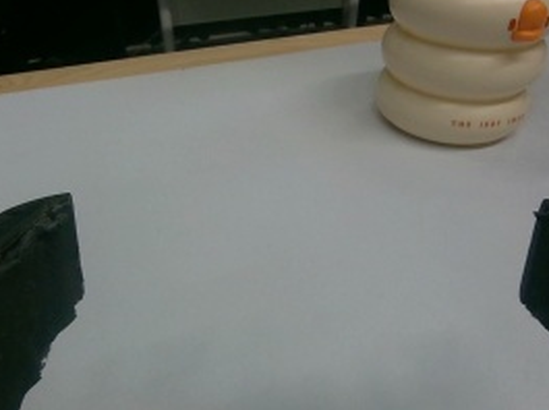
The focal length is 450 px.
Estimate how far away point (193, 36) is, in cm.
172.0
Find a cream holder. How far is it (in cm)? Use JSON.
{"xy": [477, 15], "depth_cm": 24.3}
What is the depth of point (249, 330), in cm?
18.6
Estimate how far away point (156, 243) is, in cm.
22.6
